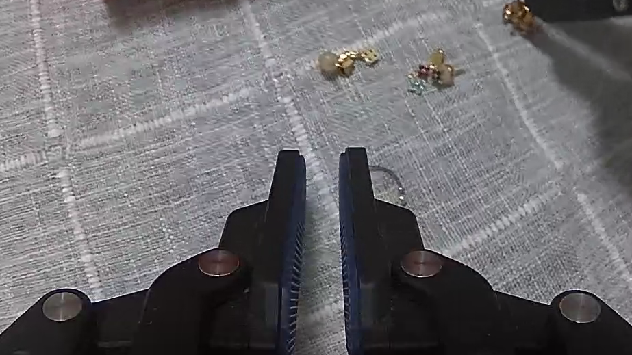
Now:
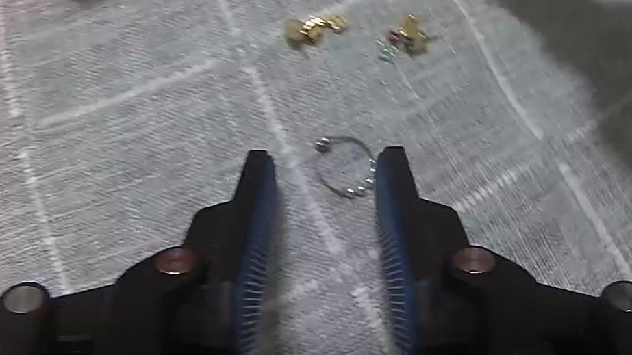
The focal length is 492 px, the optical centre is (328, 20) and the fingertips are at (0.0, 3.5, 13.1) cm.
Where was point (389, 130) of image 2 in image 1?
[417, 160]
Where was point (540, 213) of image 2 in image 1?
[558, 240]
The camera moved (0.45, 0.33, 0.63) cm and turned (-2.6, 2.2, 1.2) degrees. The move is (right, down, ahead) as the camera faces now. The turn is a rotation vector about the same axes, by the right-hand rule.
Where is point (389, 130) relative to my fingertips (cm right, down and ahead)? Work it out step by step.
Match in image 1: (417, 160)
Lens distortion: too large to triangulate
Depth ≈ 13.7 cm
Right of the camera = (x - centre x) × depth / focal length = (389 - 328) × 13.7 / 492 = 1.7 cm
Down from the camera = (y - centre y) × depth / focal length = (130 - 20) × 13.7 / 492 = 3.1 cm
From the fingertips = (right, down, depth) - fingertips = (1.7, 3.1, 13.7) - (0.0, 3.5, 13.1) = (1.7, -0.4, 0.6) cm
Between the fingers? maybe
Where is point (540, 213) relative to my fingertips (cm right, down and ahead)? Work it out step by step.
Match in image 1: (558, 240)
Lens distortion: too large to triangulate
Depth ≈ 12.7 cm
Right of the camera ≈ 6.2 cm
Down from the camera ≈ 5.7 cm
From the fingertips = (right, down, depth) - fingertips = (6.2, 5.7, 12.7) - (0.0, 3.5, 13.1) = (6.2, 2.2, -0.4) cm
Between the fingers? no
